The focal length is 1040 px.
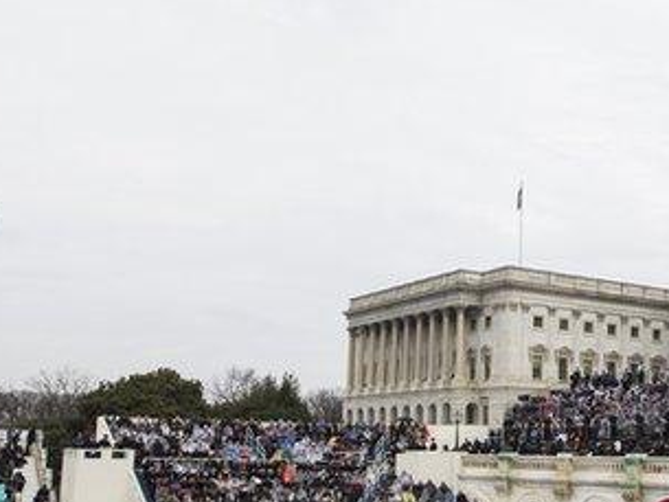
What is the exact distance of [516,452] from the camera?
128 ft

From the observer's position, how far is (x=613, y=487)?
32.6 meters

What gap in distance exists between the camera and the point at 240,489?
40.7m

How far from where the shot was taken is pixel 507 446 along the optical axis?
41018mm

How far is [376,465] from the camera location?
146 ft

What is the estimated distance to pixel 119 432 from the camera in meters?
45.0

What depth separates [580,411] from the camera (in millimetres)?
44185

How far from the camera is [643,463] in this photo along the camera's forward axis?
31.2 m
